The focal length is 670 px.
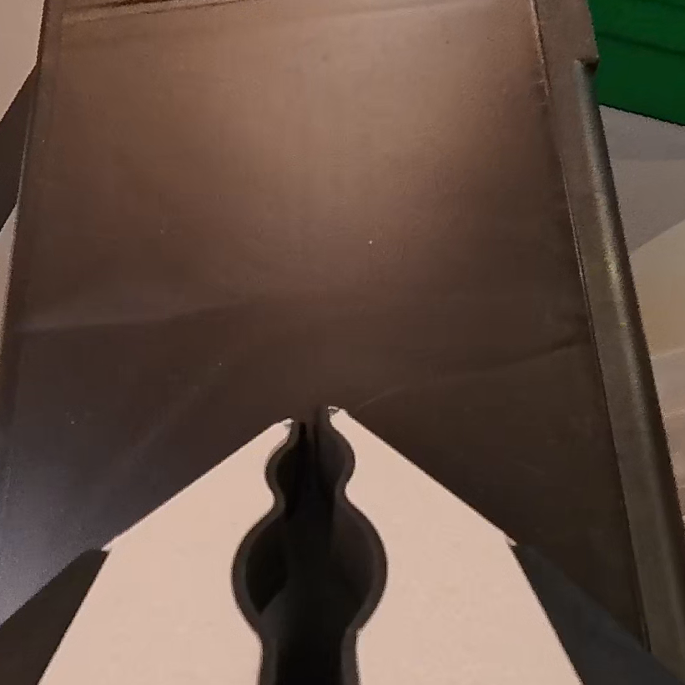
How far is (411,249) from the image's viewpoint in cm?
18.0

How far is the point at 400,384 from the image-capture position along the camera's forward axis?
16.0cm

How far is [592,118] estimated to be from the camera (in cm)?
19.9

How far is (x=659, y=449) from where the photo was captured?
0.490 ft

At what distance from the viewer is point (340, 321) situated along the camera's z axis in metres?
0.170

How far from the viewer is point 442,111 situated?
0.669 feet

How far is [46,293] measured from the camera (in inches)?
7.12

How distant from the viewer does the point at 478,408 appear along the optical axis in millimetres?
155

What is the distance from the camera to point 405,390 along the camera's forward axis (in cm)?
15.9
